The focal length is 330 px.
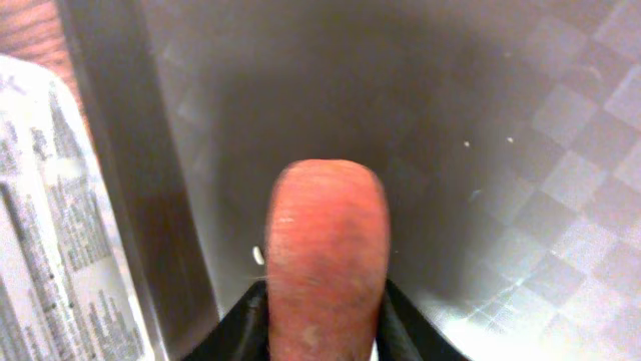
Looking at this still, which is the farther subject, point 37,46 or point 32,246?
point 37,46

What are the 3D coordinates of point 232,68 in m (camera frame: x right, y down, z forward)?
(-0.027, -0.033, 0.096)

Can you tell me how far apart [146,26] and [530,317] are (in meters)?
0.141

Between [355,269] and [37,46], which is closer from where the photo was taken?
[355,269]

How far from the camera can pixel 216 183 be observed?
100 millimetres

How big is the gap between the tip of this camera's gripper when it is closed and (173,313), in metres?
0.049

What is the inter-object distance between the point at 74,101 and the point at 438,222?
115 millimetres

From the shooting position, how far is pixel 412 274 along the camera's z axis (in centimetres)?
9.5

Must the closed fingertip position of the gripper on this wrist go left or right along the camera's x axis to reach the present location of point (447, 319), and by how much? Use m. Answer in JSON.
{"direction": "right", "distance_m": 0.037}

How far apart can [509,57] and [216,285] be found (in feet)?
0.353

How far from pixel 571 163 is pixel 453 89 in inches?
1.44

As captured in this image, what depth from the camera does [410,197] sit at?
0.303 feet

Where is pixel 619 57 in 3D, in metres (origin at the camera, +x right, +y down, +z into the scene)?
(0.074, -0.031, 0.081)

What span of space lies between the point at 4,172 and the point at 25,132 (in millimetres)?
13

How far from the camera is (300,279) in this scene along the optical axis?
7.5 centimetres

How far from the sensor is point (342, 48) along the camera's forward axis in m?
0.090

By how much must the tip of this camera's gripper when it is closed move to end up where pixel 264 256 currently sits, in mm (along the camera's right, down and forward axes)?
(-17, -10, 5)

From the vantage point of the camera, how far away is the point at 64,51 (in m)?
0.099

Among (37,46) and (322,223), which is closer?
(322,223)

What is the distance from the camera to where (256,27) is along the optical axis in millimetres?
93

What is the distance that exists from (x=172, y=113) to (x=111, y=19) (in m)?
0.032

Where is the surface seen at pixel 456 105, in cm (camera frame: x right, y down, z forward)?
(3.6, -2.0, 8.8)

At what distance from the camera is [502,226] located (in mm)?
90

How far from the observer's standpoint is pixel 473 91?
87 mm
